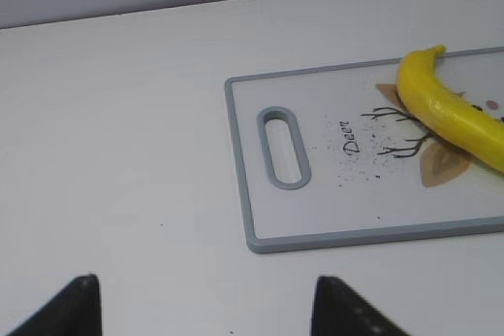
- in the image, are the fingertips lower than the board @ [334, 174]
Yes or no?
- yes
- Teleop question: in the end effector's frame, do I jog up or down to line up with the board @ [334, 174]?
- down
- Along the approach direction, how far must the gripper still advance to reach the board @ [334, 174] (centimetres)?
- about 31.3cm
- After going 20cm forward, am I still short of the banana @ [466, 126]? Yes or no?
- yes
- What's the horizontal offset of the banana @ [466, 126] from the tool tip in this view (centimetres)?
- right by 23.0cm
